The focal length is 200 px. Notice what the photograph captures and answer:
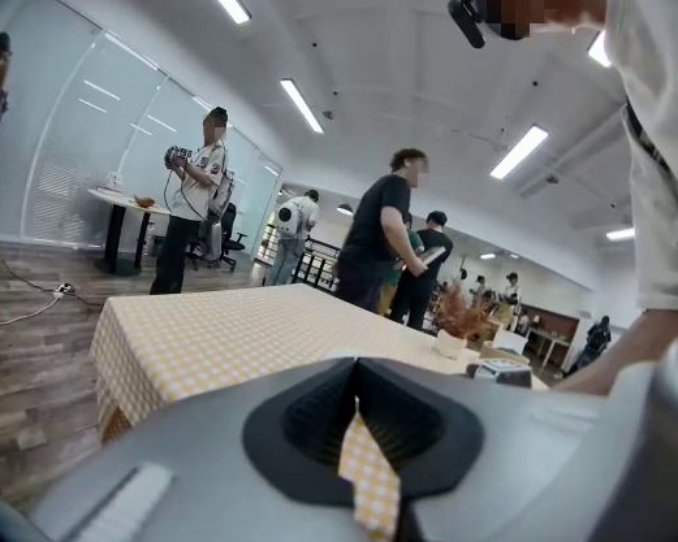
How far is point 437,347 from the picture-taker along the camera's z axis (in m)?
0.644

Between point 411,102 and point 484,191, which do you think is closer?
point 411,102

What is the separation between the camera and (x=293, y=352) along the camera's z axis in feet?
1.267

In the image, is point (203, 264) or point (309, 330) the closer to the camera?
point (309, 330)

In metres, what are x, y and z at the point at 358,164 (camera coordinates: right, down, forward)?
(0.415, -2.357, 3.959)

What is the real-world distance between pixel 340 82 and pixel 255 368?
13.303 feet

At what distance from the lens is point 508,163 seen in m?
1.830

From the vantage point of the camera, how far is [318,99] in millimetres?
2965

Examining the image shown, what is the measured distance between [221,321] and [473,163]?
4760 millimetres

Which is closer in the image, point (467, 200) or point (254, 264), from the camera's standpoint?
point (467, 200)

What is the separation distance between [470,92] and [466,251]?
379.6 centimetres

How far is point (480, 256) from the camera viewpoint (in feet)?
14.797

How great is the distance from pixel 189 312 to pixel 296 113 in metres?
4.602

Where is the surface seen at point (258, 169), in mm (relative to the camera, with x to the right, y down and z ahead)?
(-1683, -2070, 3609)

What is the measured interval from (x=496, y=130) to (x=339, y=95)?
9.319 feet

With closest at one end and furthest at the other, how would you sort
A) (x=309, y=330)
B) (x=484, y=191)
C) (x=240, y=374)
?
1. (x=240, y=374)
2. (x=309, y=330)
3. (x=484, y=191)

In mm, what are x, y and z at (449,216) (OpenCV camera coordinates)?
(2211, -1085, 3497)

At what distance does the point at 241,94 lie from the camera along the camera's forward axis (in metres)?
2.432

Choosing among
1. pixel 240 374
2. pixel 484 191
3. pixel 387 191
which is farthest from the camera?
pixel 484 191

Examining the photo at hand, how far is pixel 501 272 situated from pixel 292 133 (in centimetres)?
637.9

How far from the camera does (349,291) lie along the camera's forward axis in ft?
3.731

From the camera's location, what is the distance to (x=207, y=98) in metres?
2.043

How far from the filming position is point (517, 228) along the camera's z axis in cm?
308.6
